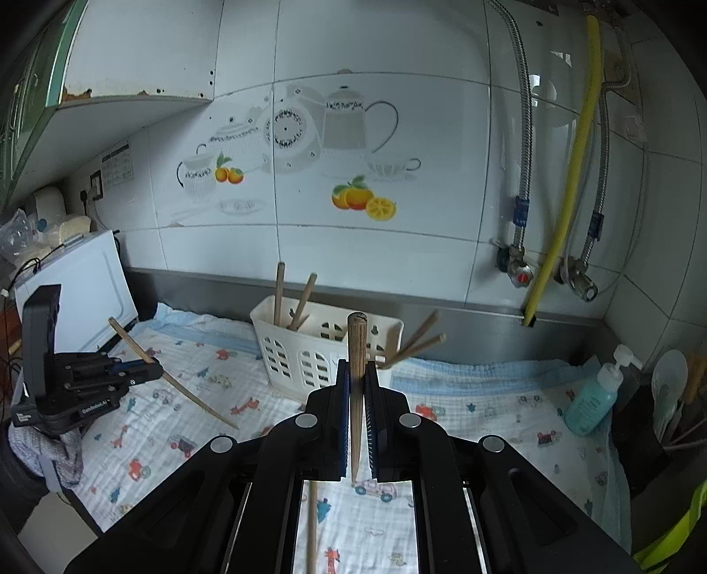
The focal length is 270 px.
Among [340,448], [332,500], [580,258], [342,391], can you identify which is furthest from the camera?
[580,258]

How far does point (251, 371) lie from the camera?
446mm

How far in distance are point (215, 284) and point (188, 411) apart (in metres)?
0.26

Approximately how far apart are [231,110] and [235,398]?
48.7cm

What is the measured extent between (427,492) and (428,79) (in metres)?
0.44

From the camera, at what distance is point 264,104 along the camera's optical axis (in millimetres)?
340

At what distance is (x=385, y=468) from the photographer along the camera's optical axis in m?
0.06

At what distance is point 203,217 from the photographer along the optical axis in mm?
466

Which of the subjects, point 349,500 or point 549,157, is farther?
point 549,157

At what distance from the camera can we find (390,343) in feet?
1.14

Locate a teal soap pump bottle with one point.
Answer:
[594, 393]

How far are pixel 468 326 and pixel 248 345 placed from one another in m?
0.41

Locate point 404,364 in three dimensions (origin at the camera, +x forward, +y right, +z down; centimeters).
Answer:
(46.3, 9.1, 11.2)

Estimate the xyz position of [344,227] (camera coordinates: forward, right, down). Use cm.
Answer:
(42.4, -1.3, -11.6)

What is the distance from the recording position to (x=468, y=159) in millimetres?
329

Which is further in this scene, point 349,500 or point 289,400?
point 289,400

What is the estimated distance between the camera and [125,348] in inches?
18.03

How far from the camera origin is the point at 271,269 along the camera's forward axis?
492 mm
